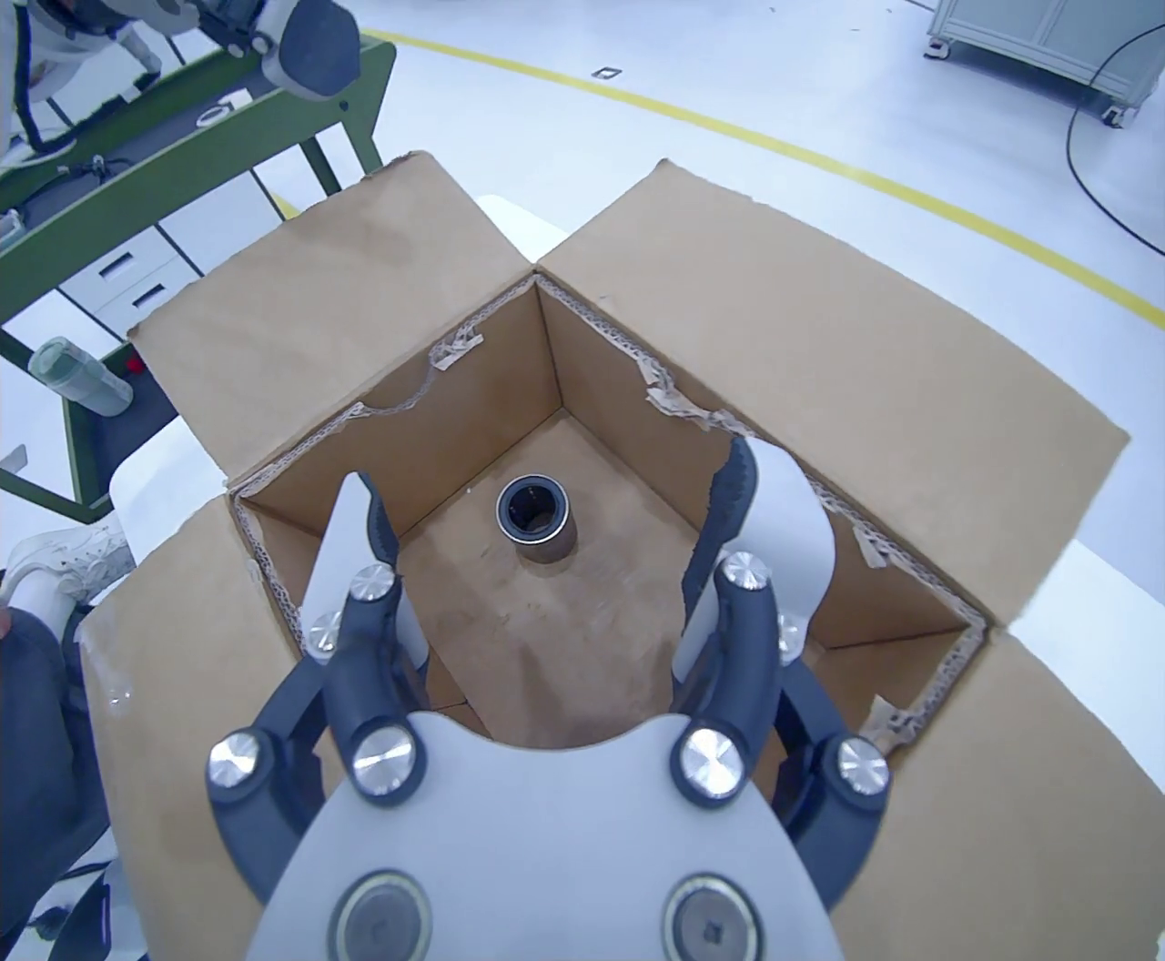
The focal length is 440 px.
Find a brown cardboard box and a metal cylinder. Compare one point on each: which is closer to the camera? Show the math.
Brown cardboard box: at (693, 308), depth ≈ 23.7 cm
Metal cylinder: at (540, 501), depth ≈ 32.2 cm
Comparison: 23.7 < 32.2
Closer to the camera: brown cardboard box
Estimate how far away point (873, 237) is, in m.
1.327
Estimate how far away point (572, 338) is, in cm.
29.3
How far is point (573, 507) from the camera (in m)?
0.366
